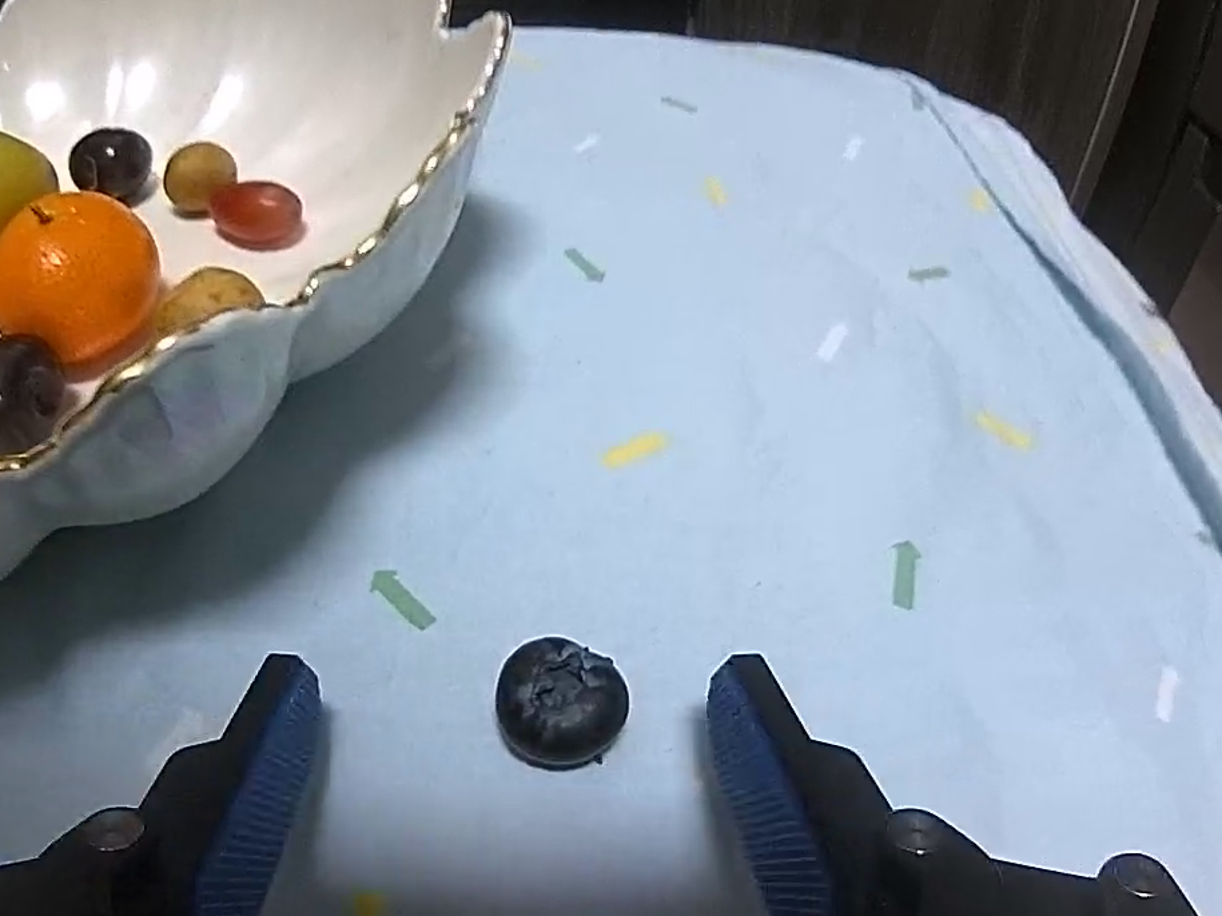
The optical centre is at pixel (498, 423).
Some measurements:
quick one: x, y, z of the dark blueberry from the camera in m? axes x right, y down, z forward.
(0.008, 0.039, 0.124)
